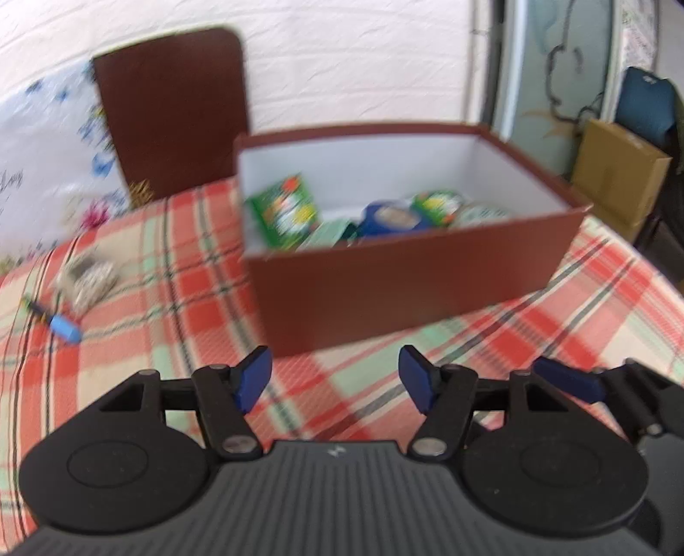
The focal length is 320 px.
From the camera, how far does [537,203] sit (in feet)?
0.926

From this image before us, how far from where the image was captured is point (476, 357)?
233 millimetres

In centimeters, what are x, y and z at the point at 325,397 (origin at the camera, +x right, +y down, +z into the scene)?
(-1.1, 8.4, 21.4)

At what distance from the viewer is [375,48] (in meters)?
0.460

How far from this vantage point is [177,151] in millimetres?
396

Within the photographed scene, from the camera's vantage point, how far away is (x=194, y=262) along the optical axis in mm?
314

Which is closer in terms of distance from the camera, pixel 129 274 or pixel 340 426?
pixel 340 426

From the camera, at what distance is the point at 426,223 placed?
27.0 cm

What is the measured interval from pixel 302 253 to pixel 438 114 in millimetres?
610

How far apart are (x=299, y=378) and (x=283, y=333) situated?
0.040 metres

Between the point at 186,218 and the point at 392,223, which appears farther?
the point at 186,218

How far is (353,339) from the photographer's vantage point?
0.240m

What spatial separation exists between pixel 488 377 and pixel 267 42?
0.509 m

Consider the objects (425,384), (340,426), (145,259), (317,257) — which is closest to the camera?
(425,384)

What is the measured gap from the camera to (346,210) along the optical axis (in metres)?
0.377

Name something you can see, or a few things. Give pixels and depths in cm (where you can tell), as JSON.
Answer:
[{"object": "blue marker", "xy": [58, 321]}, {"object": "brown lid", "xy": [170, 113], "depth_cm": 35.8}, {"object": "open brown box", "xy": [411, 273], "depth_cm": 20.0}, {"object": "cardboard carton", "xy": [619, 179]}]

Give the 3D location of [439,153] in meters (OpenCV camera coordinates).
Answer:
(0.118, -0.150, 0.355)

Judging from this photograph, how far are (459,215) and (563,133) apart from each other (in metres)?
0.981
